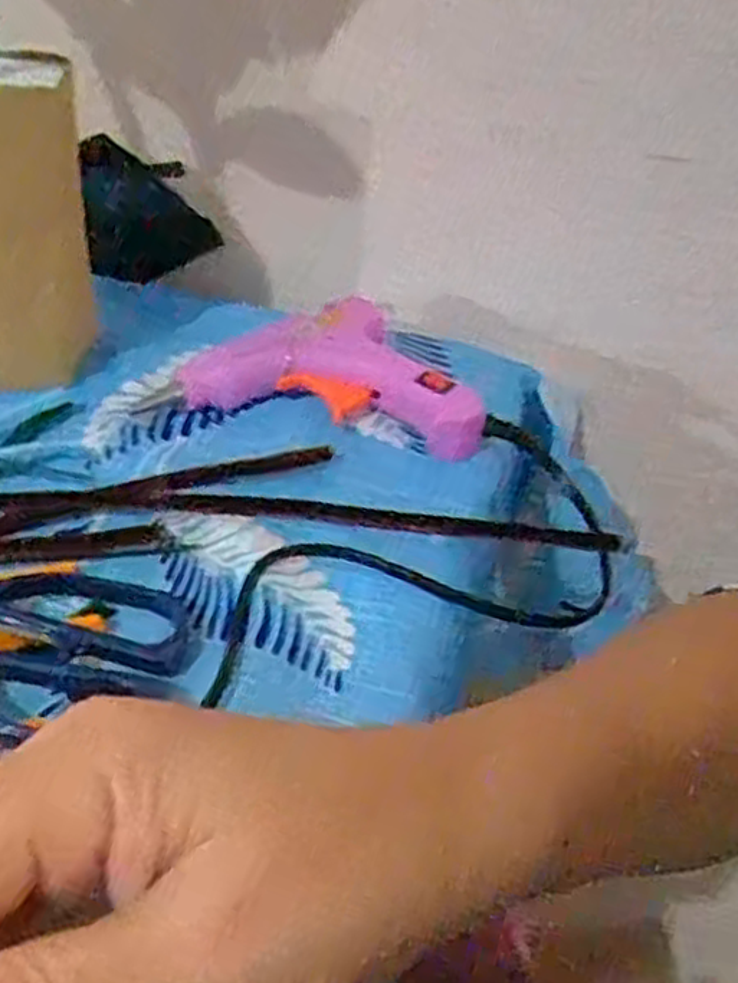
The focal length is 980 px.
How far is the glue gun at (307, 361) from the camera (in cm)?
42.9
